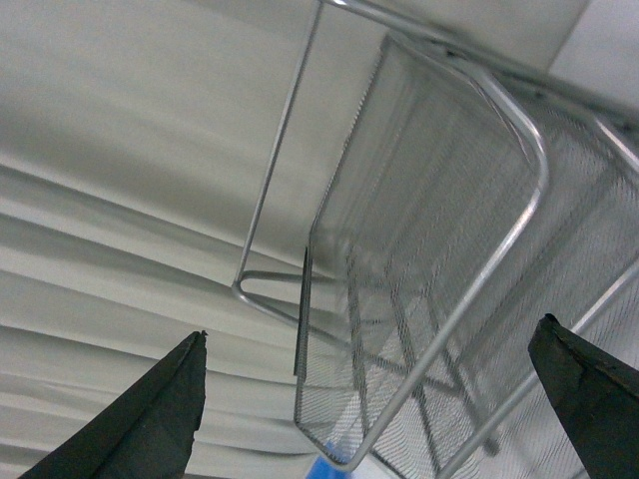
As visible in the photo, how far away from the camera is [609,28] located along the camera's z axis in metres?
0.355

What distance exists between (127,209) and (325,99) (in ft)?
0.904

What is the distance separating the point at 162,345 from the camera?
0.599 m

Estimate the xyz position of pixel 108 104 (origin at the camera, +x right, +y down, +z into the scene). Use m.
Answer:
(-0.230, -0.152, 0.428)

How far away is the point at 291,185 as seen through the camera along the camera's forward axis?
18.83 inches

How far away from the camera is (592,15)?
1.248ft

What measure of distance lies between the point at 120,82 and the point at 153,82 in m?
0.035

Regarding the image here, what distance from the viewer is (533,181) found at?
0.505 feet

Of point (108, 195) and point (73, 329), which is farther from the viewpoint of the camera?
point (73, 329)

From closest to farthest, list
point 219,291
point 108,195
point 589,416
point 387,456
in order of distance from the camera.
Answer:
point 589,416
point 387,456
point 108,195
point 219,291

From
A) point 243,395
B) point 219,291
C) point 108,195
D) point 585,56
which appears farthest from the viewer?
point 243,395

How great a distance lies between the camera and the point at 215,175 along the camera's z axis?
0.469m

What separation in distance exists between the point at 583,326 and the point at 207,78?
1.305 feet

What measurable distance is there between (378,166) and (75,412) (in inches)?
24.75

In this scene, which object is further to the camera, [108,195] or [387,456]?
[108,195]

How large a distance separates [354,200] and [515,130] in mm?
342

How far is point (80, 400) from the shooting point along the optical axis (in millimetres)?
641

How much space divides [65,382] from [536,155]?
72.0 cm

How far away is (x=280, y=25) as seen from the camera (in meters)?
0.379

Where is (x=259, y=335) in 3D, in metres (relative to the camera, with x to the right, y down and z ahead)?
(-0.091, 0.137, 0.597)

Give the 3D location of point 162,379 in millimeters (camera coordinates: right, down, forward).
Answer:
(-31, 27, 79)

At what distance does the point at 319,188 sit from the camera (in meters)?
0.483

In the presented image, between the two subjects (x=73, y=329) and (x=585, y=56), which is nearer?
(x=585, y=56)
